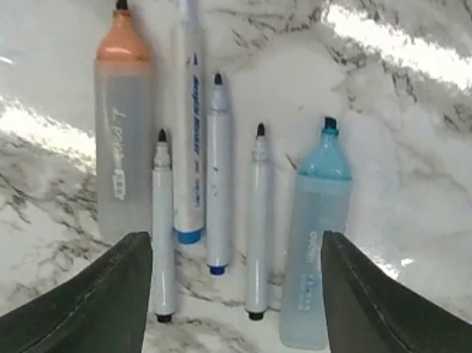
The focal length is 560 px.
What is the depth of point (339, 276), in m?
0.114
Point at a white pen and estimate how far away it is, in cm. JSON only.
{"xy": [259, 170], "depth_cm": 24.0}
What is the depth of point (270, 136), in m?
0.239
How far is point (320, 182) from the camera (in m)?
0.228
